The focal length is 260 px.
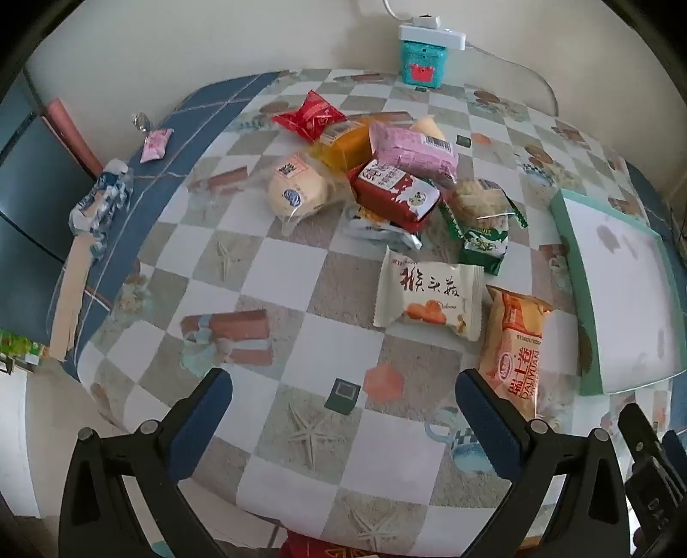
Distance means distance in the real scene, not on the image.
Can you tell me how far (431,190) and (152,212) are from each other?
13.82 inches

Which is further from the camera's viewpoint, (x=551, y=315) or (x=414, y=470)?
(x=551, y=315)

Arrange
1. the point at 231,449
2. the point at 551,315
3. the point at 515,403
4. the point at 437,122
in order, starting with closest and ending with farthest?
the point at 515,403 → the point at 231,449 → the point at 551,315 → the point at 437,122

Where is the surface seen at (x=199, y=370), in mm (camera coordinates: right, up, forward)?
(-124, -66, 199)

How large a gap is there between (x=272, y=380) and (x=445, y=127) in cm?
37.5

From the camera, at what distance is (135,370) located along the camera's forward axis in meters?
0.20

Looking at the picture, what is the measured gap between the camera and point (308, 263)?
0.756 ft

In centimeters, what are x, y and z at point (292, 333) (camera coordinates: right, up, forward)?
(-4.0, -3.1, 20.8)

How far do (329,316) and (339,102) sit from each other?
34.5 centimetres

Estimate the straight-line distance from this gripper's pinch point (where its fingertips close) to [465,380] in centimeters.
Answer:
6.1

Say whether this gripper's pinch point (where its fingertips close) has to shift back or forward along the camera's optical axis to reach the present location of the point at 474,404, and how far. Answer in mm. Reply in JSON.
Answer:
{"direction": "back", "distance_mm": 43}

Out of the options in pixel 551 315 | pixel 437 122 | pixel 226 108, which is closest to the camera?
pixel 551 315

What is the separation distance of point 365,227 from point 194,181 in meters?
0.25

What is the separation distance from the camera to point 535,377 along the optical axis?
0.14m

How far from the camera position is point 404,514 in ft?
0.46

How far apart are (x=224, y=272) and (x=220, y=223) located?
0.212ft

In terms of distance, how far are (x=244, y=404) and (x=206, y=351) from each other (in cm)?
6.0

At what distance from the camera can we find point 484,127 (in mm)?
293

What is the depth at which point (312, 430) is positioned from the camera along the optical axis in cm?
17.3

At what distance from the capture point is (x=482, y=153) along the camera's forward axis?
271 millimetres

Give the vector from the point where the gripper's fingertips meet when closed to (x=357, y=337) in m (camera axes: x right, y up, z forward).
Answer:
(0.012, 0.002, 0.072)

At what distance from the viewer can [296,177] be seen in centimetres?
21.1

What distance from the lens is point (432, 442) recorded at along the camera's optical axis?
0.522 feet

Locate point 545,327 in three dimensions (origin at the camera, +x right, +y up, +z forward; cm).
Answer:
(18.5, -3.0, 18.7)

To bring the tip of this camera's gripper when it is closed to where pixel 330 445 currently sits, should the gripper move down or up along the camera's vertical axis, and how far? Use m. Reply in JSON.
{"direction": "down", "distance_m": 0.074}

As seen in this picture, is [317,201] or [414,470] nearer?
[414,470]

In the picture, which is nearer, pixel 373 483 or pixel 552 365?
pixel 373 483
